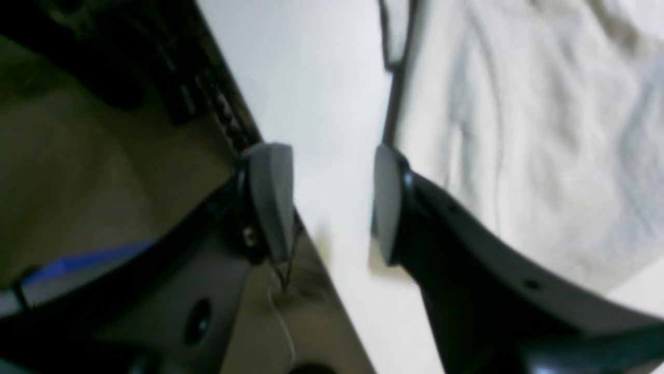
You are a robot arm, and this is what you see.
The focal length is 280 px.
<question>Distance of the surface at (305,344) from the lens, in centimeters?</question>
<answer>About 89 centimeters</answer>
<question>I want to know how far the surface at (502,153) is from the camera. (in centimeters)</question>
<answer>About 16 centimeters</answer>
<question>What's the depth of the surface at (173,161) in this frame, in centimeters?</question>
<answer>About 88 centimeters</answer>
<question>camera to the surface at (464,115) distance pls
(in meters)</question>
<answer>About 0.16 meters</answer>
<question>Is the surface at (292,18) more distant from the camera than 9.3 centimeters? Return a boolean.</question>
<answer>True</answer>
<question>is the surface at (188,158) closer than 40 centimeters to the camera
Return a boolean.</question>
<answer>False</answer>
